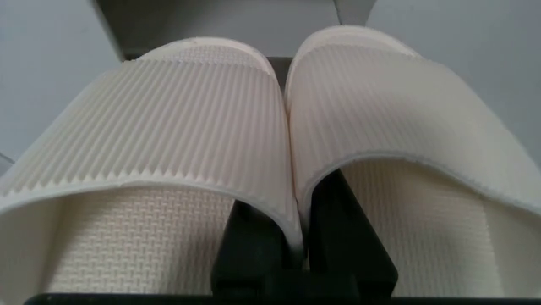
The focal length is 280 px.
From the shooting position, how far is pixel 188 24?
36.1 centimetres

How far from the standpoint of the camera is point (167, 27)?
35.7 cm

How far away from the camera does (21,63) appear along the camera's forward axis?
0.829 ft

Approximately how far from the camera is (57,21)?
21.9cm

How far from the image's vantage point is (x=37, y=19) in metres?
0.217

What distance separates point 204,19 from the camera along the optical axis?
0.366 metres

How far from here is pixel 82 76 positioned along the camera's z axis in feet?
0.893

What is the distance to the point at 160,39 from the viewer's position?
0.347 m

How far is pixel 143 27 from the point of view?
1.167ft
